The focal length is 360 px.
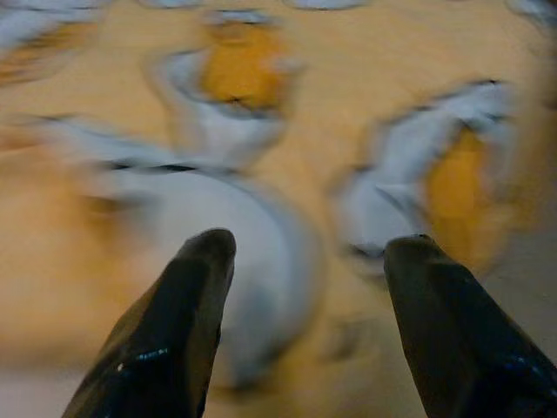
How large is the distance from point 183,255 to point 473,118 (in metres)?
0.32

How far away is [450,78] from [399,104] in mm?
81

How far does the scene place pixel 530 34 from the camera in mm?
429

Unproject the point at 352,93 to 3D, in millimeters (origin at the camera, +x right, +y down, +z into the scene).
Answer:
(61, -97, 298)

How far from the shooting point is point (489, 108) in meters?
0.33

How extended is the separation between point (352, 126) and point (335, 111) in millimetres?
18

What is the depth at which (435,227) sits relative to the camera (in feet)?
0.91

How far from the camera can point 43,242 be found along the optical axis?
0.15 metres

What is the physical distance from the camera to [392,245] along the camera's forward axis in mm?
99

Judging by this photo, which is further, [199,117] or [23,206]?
[199,117]

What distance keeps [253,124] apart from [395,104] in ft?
0.43

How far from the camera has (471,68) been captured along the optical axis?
359 millimetres

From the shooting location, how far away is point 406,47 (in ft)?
1.21

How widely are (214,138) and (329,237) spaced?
10.6 centimetres

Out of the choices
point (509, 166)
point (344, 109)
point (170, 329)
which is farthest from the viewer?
point (509, 166)

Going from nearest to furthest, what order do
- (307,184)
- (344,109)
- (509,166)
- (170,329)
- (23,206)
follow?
(170,329) → (23,206) → (307,184) → (344,109) → (509,166)

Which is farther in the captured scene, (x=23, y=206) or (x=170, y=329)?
(x=23, y=206)

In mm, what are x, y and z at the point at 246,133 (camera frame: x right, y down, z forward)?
(-24, -53, 251)

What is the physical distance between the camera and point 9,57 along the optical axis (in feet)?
1.05

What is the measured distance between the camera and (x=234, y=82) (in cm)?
28.6

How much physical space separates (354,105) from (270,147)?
0.300ft

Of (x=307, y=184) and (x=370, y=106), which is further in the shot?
(x=370, y=106)

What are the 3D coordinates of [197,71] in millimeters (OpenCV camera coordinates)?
(-71, -115, 296)
